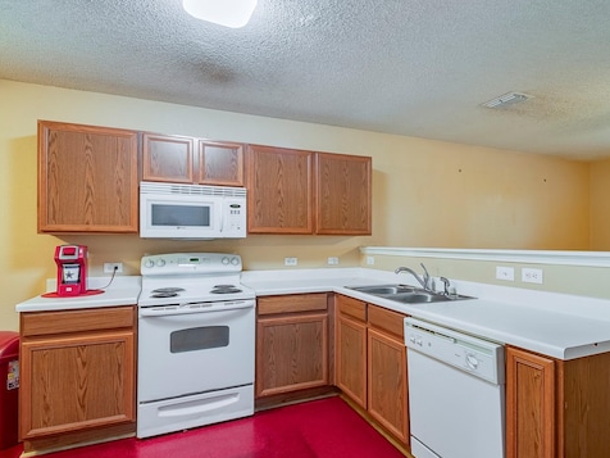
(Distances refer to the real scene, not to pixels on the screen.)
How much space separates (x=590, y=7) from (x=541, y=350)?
1719mm

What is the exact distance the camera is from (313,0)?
5.82ft

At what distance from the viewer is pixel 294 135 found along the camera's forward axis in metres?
3.53

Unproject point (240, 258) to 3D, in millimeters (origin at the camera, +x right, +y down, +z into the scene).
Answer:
(-554, 262, 3134)

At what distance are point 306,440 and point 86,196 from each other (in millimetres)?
2227

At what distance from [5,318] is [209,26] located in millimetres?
2489

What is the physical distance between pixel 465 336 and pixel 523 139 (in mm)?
3423

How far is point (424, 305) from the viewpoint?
1999 millimetres

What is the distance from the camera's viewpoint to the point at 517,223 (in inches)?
181

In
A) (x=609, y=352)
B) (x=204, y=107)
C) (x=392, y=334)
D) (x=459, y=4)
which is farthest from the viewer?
(x=204, y=107)

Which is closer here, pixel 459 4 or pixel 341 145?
pixel 459 4

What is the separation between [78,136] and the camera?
2554 millimetres

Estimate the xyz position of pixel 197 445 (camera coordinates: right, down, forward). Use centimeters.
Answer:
(-68, 139, 226)

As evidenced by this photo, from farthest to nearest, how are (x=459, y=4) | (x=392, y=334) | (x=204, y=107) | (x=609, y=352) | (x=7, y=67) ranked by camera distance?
(x=204, y=107) > (x=7, y=67) > (x=392, y=334) > (x=459, y=4) > (x=609, y=352)

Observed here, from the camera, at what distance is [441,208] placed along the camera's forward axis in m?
4.16

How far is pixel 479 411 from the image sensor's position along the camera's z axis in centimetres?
149

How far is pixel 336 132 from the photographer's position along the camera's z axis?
3.70 metres

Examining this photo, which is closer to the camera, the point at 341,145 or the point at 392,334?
the point at 392,334

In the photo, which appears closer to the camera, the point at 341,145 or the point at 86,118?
the point at 86,118

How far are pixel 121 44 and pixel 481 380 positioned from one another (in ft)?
8.67

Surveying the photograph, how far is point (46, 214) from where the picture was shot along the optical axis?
247 centimetres

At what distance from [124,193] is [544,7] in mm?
2769

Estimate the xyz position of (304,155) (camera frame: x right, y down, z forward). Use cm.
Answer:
(0, -63, 316)
